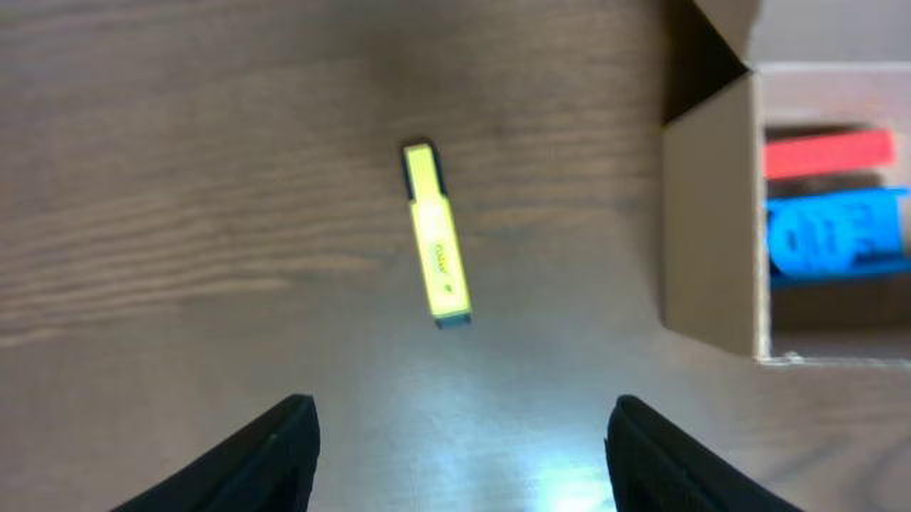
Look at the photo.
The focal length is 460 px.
Prompt: Which way — left or right — should the gripper slide to line up with the yellow marker barrel at pixel [432, 214]?
Response: Left.

Prompt: In terms of the image's left and right, which way does the yellow marker barrel at pixel [432, 214] go to reach the box at pixel [786, 64]?
Response: Right.

Prompt: Approaching the box at pixel [786, 64]: gripper down or up in the image?
Response: Up.

Prompt: Looking from the yellow marker barrel at pixel [432, 214] in the image, is the box at pixel [786, 64] up or down?
Response: Up.

